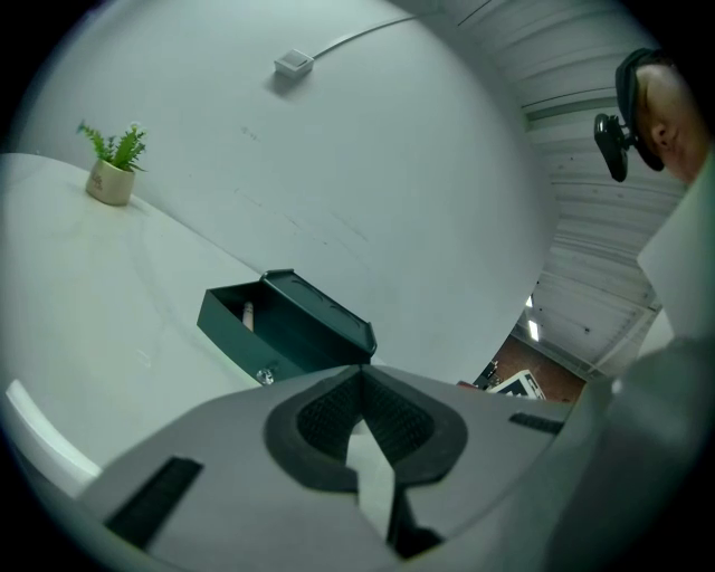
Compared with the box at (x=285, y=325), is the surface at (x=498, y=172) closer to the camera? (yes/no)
no
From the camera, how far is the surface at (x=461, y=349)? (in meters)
I'd estimate 0.893 meters.
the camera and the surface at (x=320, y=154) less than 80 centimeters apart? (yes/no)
yes
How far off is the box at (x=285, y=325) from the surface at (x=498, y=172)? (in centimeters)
Roughly 111.7 centimeters.
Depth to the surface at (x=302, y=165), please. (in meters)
Estimated at 0.401 meters.
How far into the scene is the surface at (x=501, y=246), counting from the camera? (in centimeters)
Roughly 75.2 centimeters.
